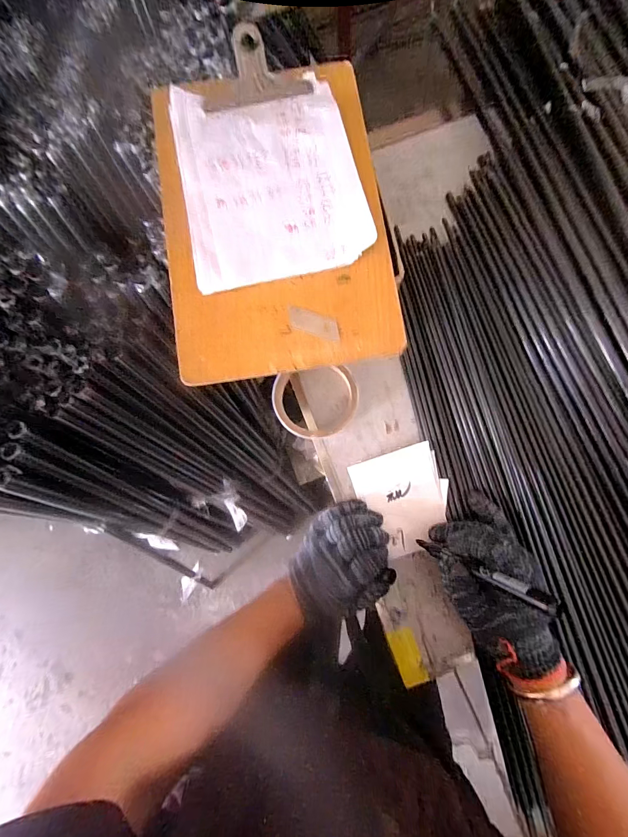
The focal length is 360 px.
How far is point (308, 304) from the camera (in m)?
0.312
